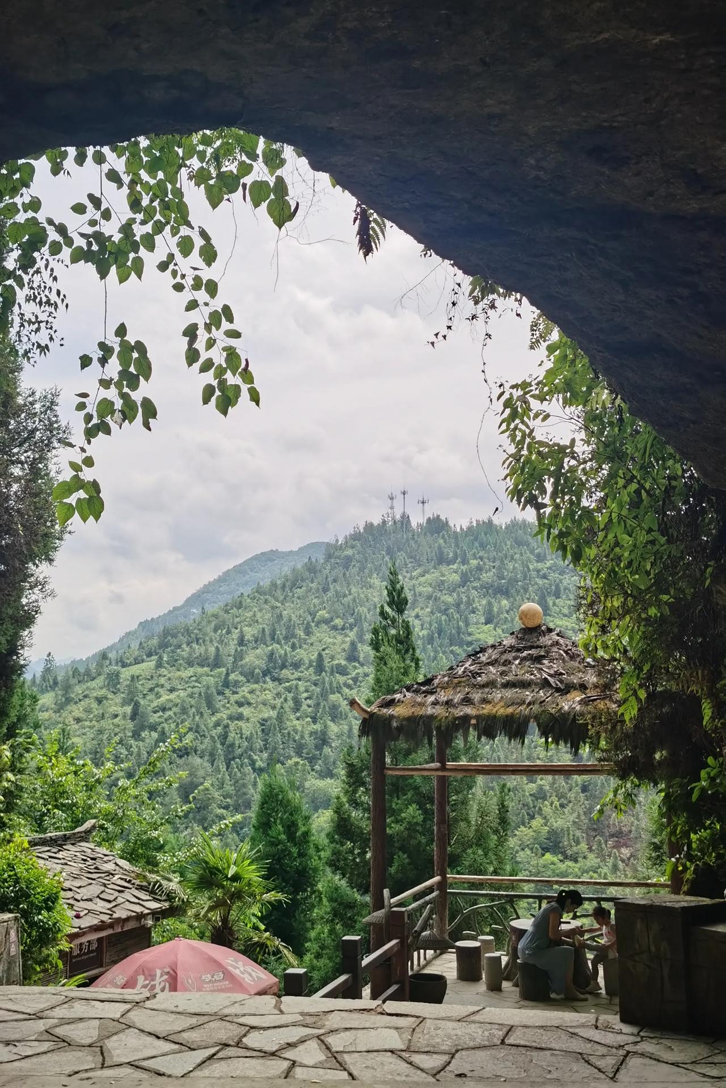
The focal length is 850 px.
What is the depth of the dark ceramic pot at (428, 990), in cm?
631.2
